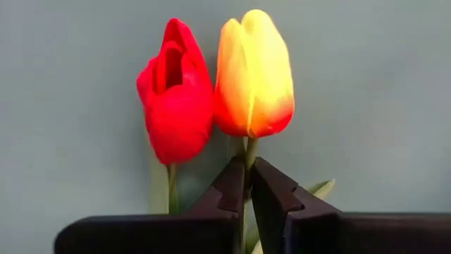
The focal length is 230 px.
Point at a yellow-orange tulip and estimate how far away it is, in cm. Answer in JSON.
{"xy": [254, 74], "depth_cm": 7.7}
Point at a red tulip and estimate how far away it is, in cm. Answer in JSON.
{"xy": [176, 92], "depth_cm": 7.8}
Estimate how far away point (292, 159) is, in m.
0.120
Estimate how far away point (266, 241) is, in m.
0.079
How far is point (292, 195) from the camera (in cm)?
6.8
